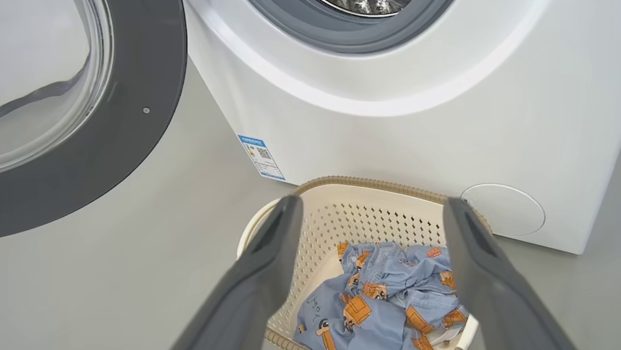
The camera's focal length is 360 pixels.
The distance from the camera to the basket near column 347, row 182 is 19 inches.
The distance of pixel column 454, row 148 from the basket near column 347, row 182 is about 6 inches.
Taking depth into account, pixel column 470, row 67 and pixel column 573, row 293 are 12 inches apart.
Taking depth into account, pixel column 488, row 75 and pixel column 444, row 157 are 5 inches apart.
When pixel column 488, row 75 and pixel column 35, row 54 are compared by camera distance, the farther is pixel column 35, row 54.
